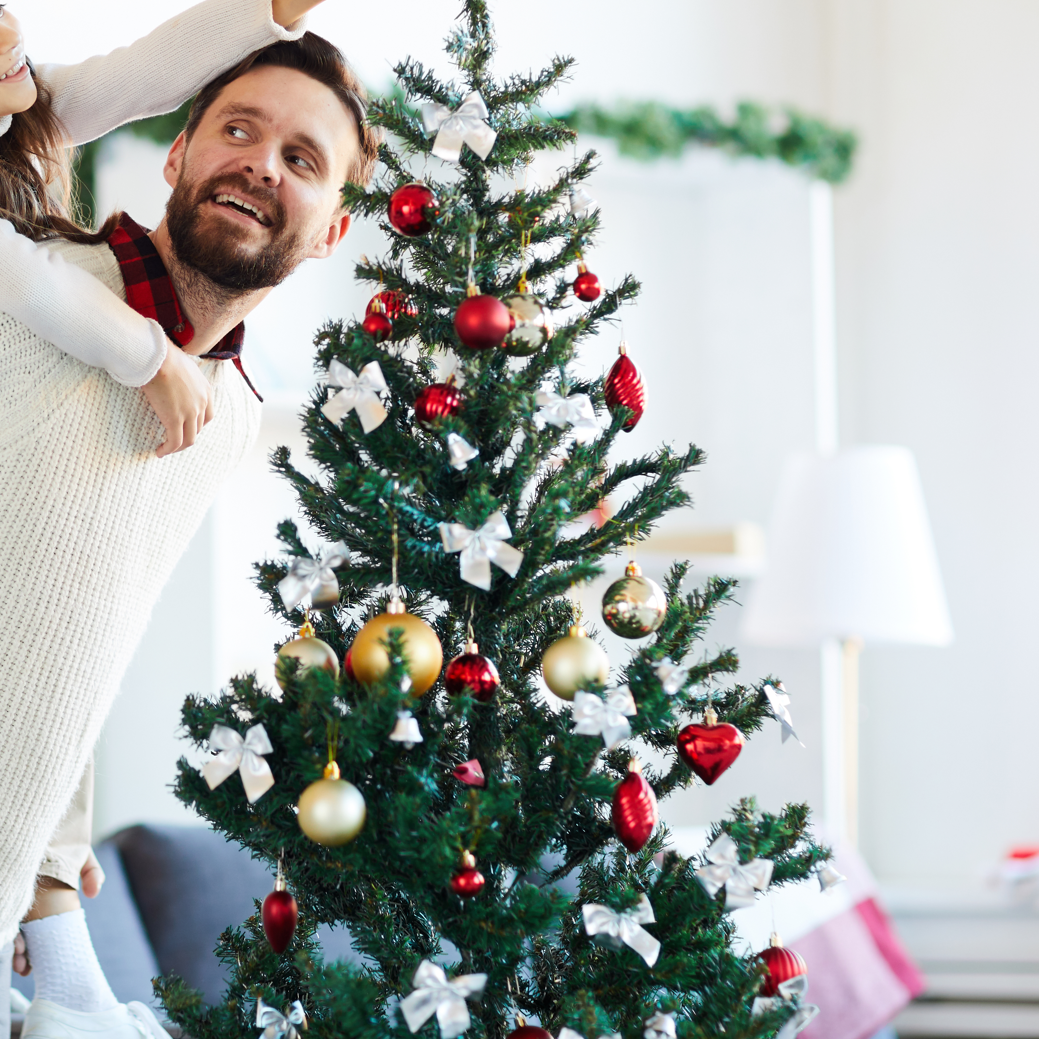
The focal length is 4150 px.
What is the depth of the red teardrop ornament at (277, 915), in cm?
365.7
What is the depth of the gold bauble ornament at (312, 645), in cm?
363.3
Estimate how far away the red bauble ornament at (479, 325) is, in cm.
363.0
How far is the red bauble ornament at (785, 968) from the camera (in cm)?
363.2
